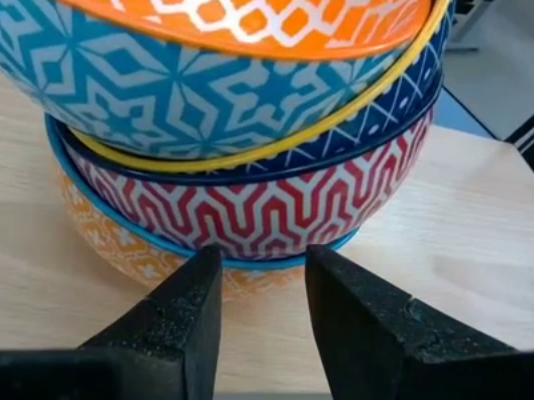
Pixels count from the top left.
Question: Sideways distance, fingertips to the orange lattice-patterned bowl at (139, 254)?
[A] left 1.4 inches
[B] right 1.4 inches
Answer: [A] left 1.4 inches

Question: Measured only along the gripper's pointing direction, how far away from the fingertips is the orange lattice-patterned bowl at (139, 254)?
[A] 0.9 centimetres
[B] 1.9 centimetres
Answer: [B] 1.9 centimetres

